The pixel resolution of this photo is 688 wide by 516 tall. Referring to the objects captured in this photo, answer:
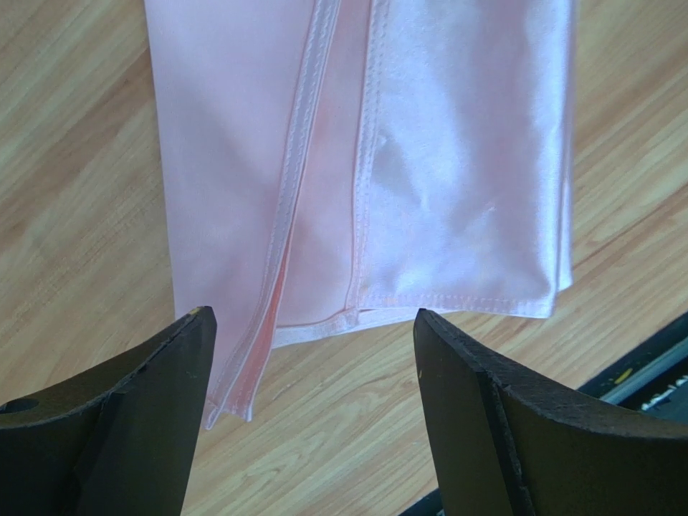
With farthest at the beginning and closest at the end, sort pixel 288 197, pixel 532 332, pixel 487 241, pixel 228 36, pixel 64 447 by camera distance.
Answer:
1. pixel 532 332
2. pixel 487 241
3. pixel 288 197
4. pixel 228 36
5. pixel 64 447

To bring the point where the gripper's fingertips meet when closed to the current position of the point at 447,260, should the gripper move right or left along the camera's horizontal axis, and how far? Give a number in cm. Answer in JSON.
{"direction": "right", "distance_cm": 5.9}

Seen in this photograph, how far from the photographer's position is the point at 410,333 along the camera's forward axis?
240 millimetres

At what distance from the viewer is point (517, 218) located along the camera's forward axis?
22.7 centimetres

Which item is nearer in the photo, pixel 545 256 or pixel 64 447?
pixel 64 447

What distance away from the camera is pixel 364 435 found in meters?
0.259

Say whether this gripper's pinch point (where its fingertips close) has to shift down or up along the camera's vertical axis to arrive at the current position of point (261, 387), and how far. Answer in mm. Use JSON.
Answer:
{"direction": "down", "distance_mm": 46}

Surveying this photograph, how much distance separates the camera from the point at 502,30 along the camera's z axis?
197 mm

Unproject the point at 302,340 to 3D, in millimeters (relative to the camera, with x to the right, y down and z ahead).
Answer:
(-21, 41, 231)

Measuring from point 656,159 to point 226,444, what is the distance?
0.851 feet

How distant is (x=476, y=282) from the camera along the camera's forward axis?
0.236m

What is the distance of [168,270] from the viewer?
8.16 inches

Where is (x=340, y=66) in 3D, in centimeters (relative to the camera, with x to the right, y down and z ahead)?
(-0.2, -7.8, 19.0)

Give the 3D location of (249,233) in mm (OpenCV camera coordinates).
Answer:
(-43, -11, 208)

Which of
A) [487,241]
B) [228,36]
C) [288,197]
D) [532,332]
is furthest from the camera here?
[532,332]

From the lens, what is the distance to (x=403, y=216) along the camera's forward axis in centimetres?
21.7

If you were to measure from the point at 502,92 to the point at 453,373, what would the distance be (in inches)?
5.67

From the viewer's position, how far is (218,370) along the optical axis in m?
0.229

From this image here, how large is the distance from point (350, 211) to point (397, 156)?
32 millimetres

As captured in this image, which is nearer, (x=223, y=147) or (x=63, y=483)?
(x=63, y=483)

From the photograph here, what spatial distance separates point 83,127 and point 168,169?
0.036 meters

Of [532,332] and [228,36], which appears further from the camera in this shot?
[532,332]

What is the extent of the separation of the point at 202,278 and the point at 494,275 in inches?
5.60

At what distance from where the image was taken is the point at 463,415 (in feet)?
0.335

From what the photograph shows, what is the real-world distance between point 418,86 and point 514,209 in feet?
0.246

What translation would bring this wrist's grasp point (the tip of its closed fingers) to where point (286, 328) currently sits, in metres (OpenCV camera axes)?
(-0.019, 0.014, 0.078)

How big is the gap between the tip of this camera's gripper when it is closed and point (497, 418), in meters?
0.075
